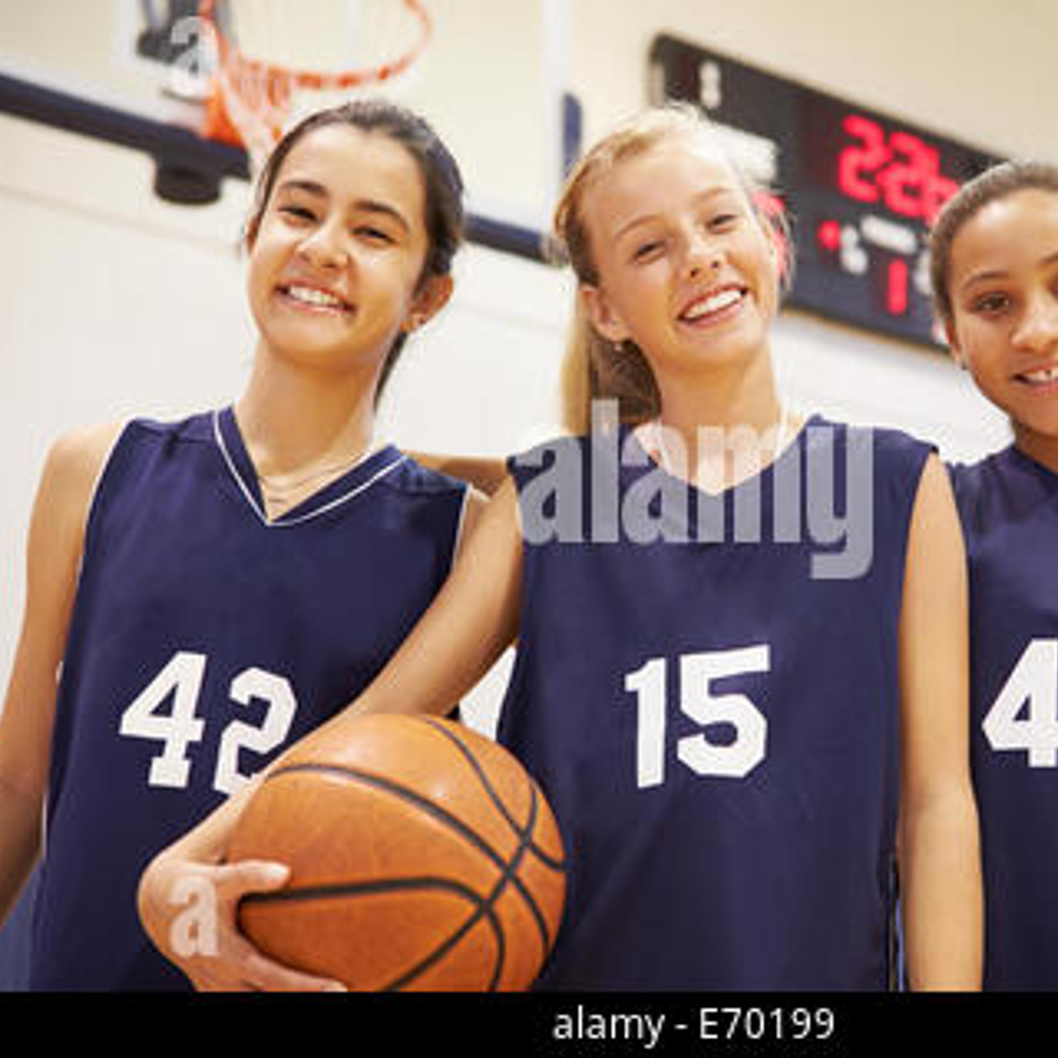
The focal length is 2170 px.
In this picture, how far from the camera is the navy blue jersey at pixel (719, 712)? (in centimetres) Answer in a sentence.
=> In camera coordinates, the navy blue jersey at pixel (719, 712) has a depth of 162.6 centimetres.
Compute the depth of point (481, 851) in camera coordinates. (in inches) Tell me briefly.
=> From the lens, point (481, 851) is about 58.7 inches away.
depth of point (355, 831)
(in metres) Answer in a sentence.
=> From where the picture was taken, point (355, 831) is about 1.474 metres away.
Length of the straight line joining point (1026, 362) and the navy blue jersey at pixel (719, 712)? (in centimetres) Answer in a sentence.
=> The vector from point (1026, 362) to the navy blue jersey at pixel (719, 712) has a length of 40.4 centimetres.
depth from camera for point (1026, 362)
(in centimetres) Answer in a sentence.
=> Seen from the camera, point (1026, 362) lies at a depth of 177.9 centimetres.
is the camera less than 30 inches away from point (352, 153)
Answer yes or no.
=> No.
